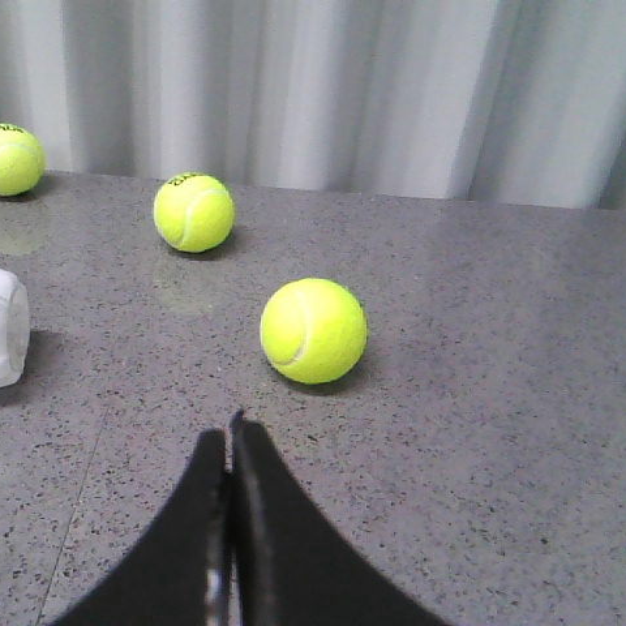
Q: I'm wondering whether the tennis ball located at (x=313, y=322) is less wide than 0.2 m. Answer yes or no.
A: yes
